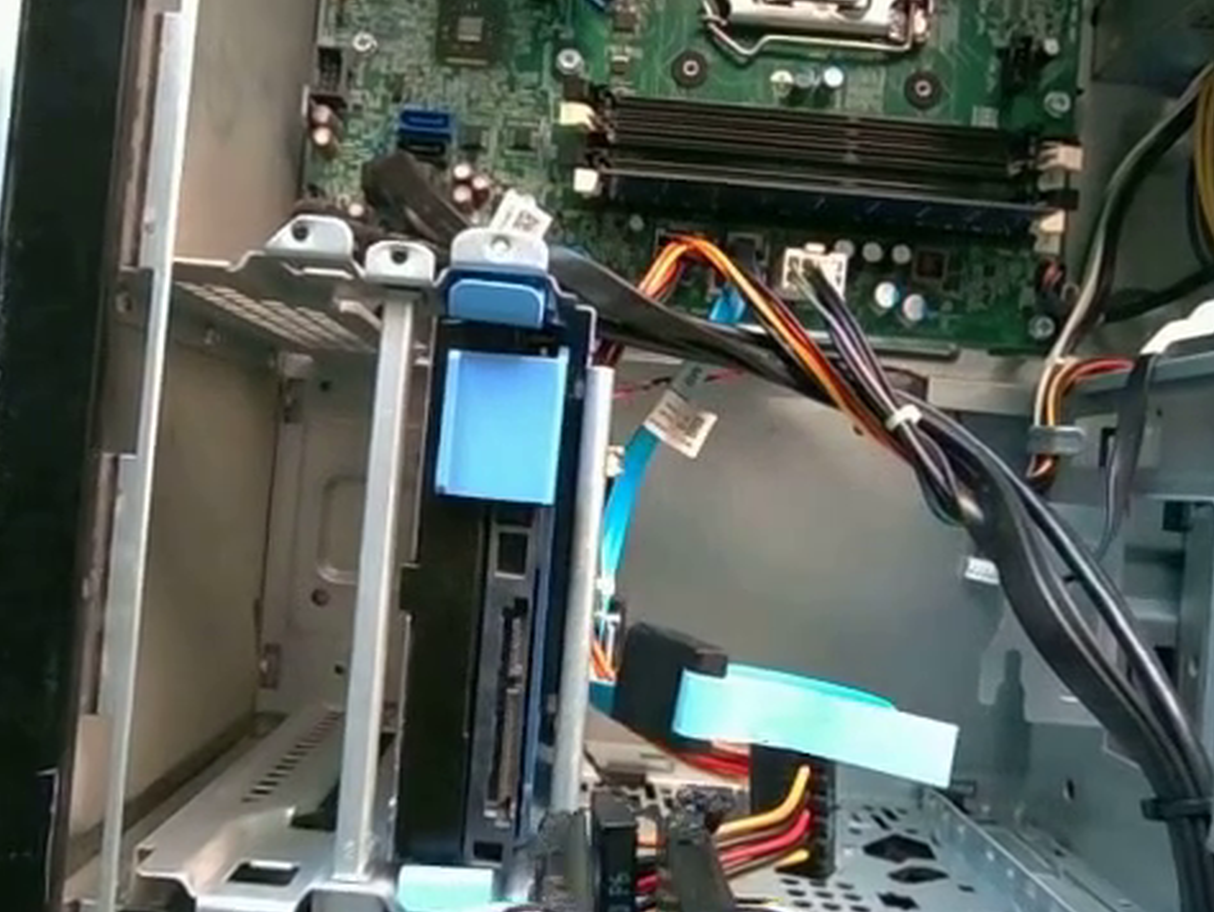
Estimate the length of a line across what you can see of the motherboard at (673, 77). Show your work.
Real size ≈ 24.1 cm
Endpoints: (320, 63), (1077, 95)
Size in pixels = √((1077 − 320)² + (95 − 63)²) = 758 px
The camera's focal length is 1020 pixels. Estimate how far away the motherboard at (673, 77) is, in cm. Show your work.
Depth = focal length × real size / size in pixels = 1020 × 24.1 / 758 = 32.4 cm
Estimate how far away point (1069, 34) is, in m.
0.323
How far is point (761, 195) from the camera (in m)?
0.298
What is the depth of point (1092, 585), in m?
0.234
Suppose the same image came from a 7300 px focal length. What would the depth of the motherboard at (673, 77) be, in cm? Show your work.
Depth = focal length × real size / size in pixels = 7300 × 24.1 / 758 = 232.1 cm
